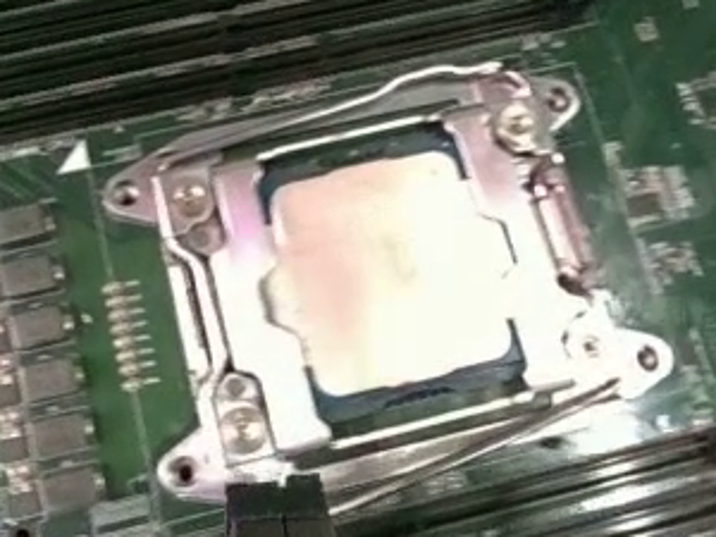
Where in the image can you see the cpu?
[392,273]

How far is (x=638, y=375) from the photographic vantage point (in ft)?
0.66

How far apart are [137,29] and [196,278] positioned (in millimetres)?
56

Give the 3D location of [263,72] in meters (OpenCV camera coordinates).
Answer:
(-0.020, -0.041, 0.197)

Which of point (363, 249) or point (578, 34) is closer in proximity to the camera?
point (363, 249)

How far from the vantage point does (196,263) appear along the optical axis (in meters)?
0.18

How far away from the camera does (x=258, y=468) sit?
183mm

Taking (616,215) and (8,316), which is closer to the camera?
(8,316)

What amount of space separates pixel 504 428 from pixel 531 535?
0.78 inches

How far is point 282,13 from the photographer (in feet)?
0.66

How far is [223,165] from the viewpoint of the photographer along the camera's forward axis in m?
0.19

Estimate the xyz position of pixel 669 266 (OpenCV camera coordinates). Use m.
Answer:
(0.063, -0.001, 0.207)

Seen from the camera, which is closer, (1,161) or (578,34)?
(1,161)

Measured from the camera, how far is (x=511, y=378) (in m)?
0.19

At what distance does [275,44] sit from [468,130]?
0.04 m

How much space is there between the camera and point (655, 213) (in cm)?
20.8

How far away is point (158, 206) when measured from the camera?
186 millimetres

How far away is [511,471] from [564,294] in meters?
0.04
